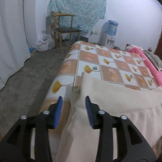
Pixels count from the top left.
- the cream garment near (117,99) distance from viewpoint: 158 mm
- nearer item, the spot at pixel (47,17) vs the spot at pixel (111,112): the spot at pixel (111,112)
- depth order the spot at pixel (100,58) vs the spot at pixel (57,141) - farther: the spot at pixel (100,58)
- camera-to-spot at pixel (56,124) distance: 66 mm
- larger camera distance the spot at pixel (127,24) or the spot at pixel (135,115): the spot at pixel (127,24)
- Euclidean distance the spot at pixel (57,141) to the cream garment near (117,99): 163 mm
